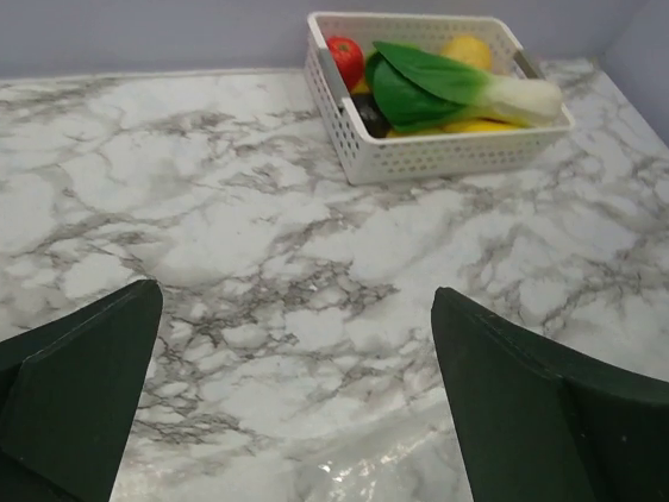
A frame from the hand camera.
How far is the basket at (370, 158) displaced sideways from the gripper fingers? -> 7.0 cm to the right
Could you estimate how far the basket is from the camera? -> 49.5 cm
